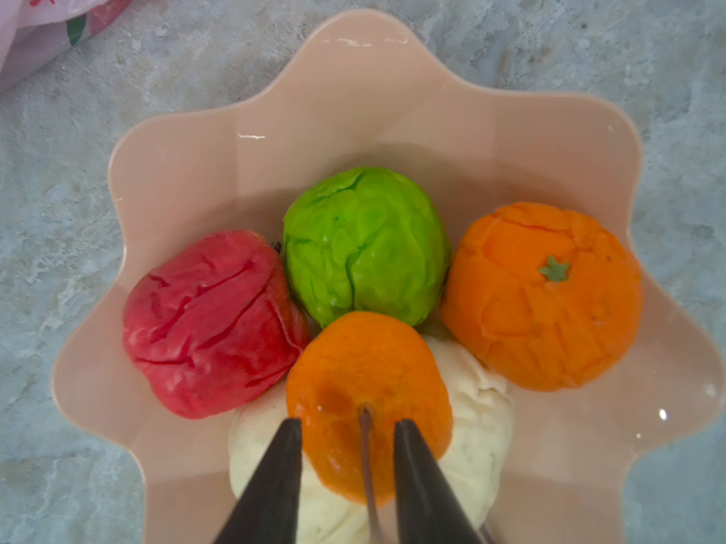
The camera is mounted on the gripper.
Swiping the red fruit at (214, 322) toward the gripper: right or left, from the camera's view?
right
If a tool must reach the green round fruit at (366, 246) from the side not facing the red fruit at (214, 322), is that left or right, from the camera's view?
right
